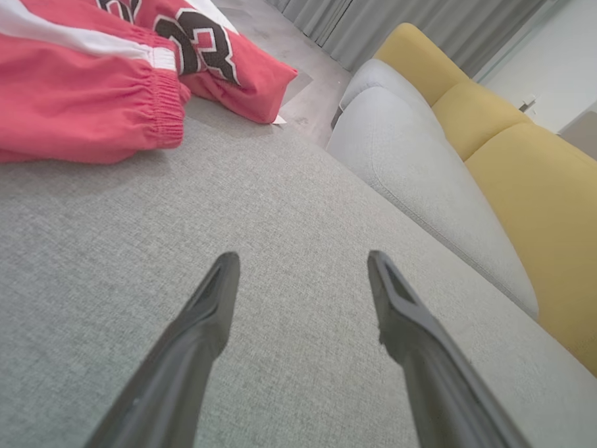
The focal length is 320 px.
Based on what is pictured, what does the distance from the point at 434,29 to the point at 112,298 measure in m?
3.847

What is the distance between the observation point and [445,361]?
66mm

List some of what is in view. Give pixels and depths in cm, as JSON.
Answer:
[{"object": "garment", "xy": [25, 84], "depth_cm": 16.2}]

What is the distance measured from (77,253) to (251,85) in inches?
7.93

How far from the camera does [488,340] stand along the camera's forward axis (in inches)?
12.25

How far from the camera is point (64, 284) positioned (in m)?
0.137

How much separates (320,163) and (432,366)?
1.071 ft

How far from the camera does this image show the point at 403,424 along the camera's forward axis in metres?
0.187

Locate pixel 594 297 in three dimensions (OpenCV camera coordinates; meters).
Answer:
(0.666, 0.164, 0.686)

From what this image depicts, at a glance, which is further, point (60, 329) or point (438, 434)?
point (60, 329)

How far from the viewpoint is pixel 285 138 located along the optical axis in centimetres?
36.4

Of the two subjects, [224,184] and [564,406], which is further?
[564,406]

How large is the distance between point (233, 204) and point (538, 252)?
0.983m

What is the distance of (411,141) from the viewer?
0.882 metres

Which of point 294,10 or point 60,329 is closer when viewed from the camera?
point 60,329

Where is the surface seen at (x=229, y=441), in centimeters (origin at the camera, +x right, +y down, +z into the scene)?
(-3.0, 9.5, 13.5)

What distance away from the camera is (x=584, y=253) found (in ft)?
2.514

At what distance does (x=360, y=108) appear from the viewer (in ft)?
3.926
